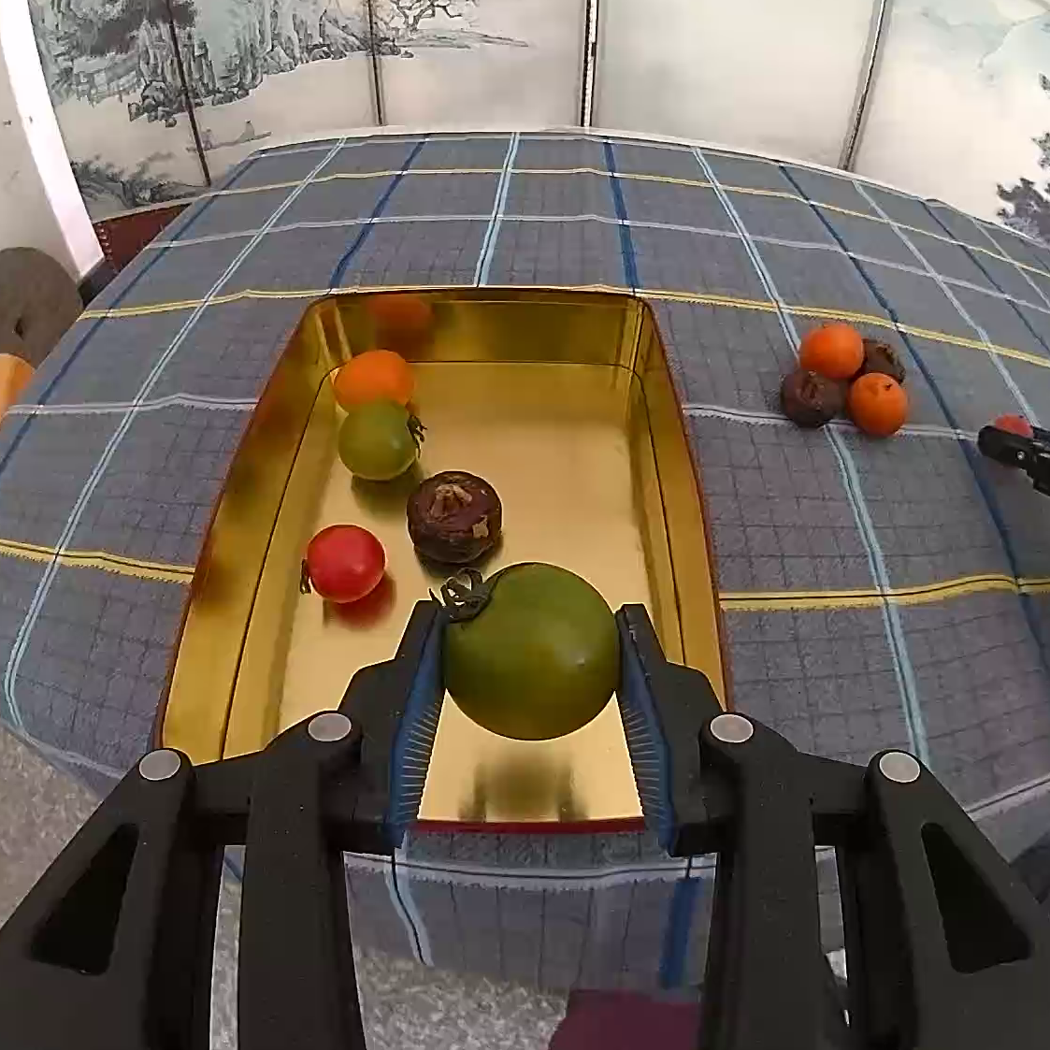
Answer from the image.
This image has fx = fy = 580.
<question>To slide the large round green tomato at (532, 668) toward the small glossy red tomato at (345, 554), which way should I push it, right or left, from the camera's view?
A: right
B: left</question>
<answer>B</answer>
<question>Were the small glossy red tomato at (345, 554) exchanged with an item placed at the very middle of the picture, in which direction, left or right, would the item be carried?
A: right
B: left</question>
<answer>B</answer>
